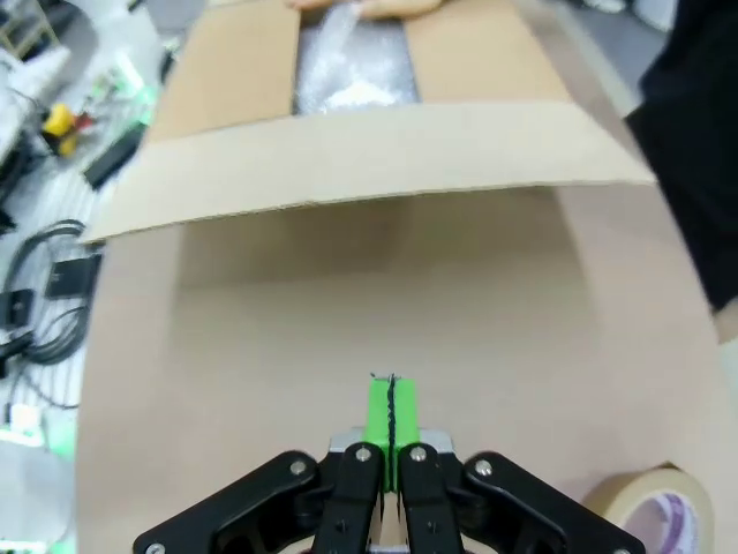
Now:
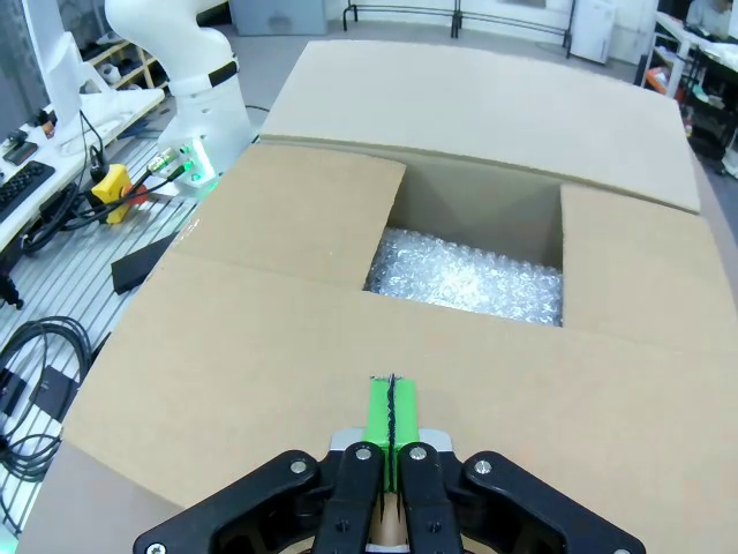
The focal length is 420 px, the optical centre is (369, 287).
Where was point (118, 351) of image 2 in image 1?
[171, 102]
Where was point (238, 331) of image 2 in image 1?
[240, 69]
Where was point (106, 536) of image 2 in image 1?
[165, 269]
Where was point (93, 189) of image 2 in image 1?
[46, 127]
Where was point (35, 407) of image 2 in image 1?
[50, 302]
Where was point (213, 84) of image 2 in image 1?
[130, 13]
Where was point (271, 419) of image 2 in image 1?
[272, 86]
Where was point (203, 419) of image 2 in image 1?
[237, 99]
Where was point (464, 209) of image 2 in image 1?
hidden
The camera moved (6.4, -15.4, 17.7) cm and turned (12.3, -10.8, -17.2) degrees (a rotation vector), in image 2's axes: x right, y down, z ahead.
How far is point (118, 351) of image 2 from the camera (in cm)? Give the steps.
Match in image 1: (171, 102)
Lens distortion: too large to triangulate
Depth by eye ≈ 18.4 cm
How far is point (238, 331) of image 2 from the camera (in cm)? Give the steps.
Match in image 1: (240, 69)
Lens distortion: too large to triangulate
Depth by eye ≈ 19.0 cm
